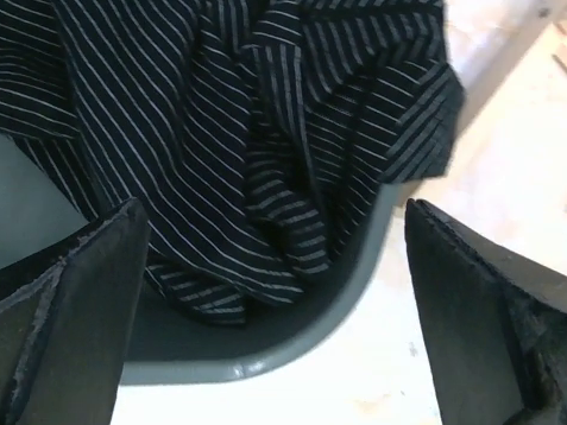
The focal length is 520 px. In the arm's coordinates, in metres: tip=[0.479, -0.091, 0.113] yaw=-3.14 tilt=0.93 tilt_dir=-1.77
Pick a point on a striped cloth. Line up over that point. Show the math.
Striped cloth: at (209, 73)
Spot straight below the gripper: (249, 204)
Error right in the image ≈ -0.013 m
Error up in the image ≈ 0.049 m
Image right, in the arm's axes = (cos(yaw), sin(yaw)) = (cos(-3.14), sin(-3.14)) = (-1.000, -0.002)
Image up, in the arm's axes = (-sin(yaw), cos(yaw)) = (0.002, -1.000)
Move = error right × image right + error up × image up = -0.013 × (-1.000, -0.002) + 0.049 × (0.002, -1.000) = (0.013, -0.049) m
Goal = tip + move = (0.479, -0.091) + (0.013, -0.049) = (0.492, -0.140) m
Length of the move = √(0.013² + (-0.049)²) = 0.051 m
Already lined up (within 0.02 m)? 0.051 ≥ 0.02, so no
